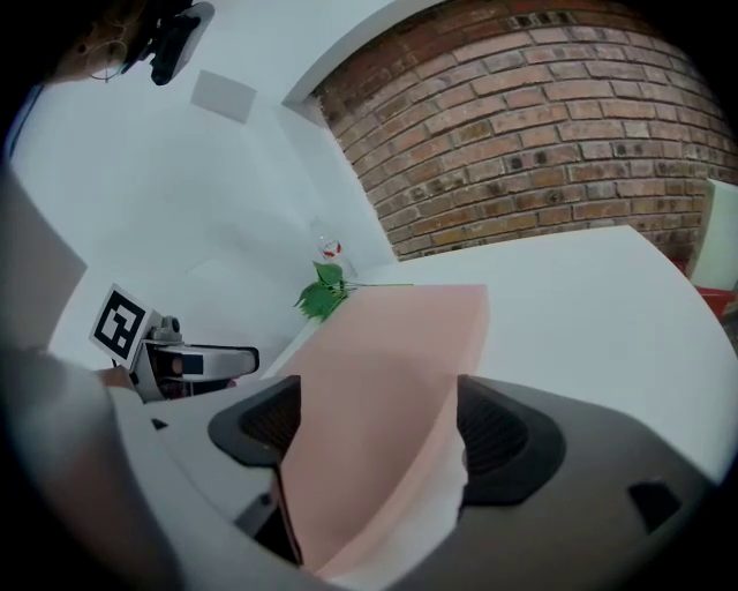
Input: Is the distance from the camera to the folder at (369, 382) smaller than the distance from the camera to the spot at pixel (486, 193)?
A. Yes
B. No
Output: A.
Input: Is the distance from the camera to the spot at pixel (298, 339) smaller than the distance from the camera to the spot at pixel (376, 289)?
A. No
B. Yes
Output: A.
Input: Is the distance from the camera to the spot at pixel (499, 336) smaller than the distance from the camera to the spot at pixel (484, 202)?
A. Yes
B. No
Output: A.
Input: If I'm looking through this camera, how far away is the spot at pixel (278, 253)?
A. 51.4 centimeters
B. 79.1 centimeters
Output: A.
